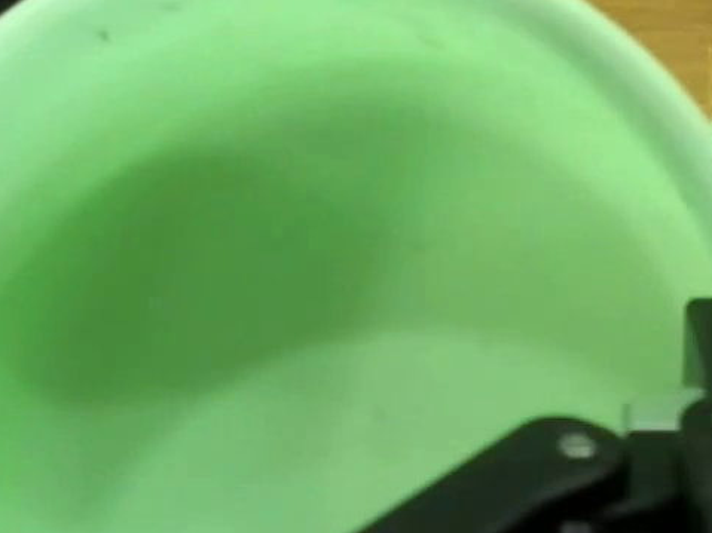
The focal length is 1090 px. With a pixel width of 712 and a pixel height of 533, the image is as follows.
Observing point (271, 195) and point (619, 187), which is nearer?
point (619, 187)

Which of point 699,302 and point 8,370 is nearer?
point 699,302

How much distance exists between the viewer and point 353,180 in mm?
187

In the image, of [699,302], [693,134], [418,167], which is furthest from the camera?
[418,167]

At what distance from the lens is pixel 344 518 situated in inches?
7.79

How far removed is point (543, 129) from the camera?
170 millimetres

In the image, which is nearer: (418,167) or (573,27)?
(573,27)

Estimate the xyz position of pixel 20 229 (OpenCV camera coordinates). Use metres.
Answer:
(-0.051, -0.006, 0.183)

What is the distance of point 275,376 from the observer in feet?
0.659

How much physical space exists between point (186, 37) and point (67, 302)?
5.3 cm

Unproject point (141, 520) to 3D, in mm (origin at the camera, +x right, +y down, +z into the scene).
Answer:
(-36, 44, 201)

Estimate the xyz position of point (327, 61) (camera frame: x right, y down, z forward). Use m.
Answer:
(-0.004, -0.032, 0.171)

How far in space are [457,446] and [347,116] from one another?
0.198 feet

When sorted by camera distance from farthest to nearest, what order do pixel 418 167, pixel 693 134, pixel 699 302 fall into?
pixel 418 167 > pixel 699 302 > pixel 693 134

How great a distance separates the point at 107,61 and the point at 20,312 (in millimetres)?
46

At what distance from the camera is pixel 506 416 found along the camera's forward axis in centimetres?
18.9

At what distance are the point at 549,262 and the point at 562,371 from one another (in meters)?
0.019

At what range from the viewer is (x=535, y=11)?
13.7cm

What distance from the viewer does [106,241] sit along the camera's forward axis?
0.629 feet

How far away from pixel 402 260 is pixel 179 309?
3.9 centimetres

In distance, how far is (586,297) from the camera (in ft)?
0.591

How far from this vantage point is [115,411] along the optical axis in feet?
0.652
